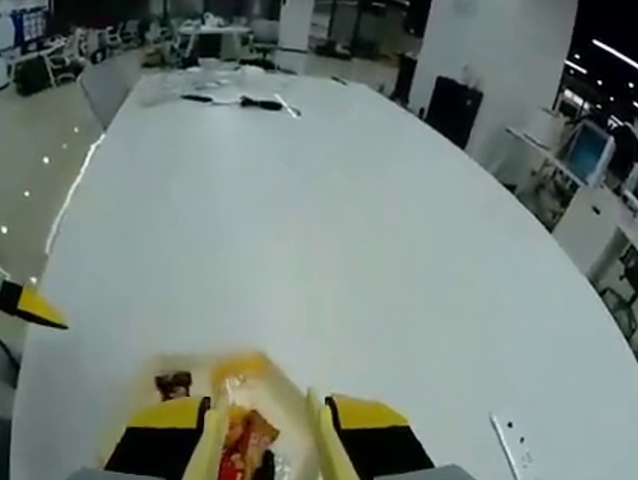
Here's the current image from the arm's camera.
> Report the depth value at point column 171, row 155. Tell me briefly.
Point column 171, row 155 sits 0.659 m from the camera.
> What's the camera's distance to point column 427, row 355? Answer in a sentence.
Measured from the camera, point column 427, row 355 is 0.398 m away.
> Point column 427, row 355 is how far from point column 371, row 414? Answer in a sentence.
Point column 371, row 414 and point column 427, row 355 sit about 0.354 m from each other.
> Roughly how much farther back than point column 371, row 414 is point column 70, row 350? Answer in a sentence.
The distance from the camera to point column 70, row 350 exceeds that to point column 371, row 414 by 0.193 m.
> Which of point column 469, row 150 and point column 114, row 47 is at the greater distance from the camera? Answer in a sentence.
Comparing how far point column 469, row 150 and point column 114, row 47 are from the camera, the farther is point column 114, row 47.
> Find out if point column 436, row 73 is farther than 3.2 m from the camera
No
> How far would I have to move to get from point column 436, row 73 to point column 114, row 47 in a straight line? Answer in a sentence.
Taking depth into account, point column 436, row 73 and point column 114, row 47 are 5.488 m apart.
